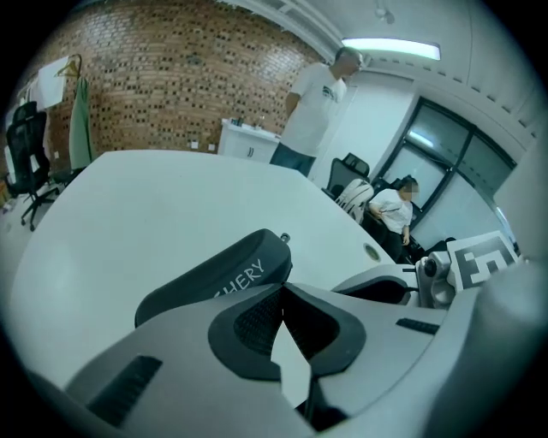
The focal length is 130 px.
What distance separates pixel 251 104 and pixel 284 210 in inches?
77.65

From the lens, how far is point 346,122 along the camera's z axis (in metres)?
1.770

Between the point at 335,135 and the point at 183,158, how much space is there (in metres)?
2.484

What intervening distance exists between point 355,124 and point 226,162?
2.351 meters

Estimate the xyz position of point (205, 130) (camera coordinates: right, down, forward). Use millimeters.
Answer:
(-985, -1199, 1398)

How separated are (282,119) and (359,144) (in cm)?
127.2

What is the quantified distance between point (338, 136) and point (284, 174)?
7.136ft

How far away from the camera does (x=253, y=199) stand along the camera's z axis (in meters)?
0.292

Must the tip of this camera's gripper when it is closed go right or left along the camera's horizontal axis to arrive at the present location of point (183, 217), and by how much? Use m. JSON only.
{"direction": "left", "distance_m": 0.160}

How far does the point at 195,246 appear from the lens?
6.07 inches

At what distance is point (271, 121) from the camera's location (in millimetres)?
1734

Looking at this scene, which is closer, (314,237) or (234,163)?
(314,237)

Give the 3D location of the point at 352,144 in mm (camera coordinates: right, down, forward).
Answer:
(1194, -1232, 1767)

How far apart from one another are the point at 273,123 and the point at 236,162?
1883 mm

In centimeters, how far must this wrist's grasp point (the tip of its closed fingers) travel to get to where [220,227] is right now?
14.0

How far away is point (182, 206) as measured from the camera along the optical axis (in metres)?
0.195

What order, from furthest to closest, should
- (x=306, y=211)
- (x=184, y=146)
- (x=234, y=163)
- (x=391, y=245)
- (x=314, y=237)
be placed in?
(x=184, y=146), (x=391, y=245), (x=234, y=163), (x=306, y=211), (x=314, y=237)

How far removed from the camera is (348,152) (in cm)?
185.0

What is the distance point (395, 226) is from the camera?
106.8 centimetres

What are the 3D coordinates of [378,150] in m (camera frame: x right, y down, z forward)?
(1.444, -0.995, 1.467)

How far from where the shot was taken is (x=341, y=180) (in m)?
1.248

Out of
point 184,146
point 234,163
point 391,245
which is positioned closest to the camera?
point 234,163

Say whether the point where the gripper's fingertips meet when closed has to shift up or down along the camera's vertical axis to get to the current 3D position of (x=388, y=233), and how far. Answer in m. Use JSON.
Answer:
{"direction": "down", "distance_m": 0.097}

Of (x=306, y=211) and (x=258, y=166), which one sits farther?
(x=258, y=166)

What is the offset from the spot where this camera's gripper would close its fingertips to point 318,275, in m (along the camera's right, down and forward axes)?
(0.055, 0.036, 0.083)

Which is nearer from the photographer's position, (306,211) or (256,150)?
(306,211)

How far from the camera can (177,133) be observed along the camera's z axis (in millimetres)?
1233
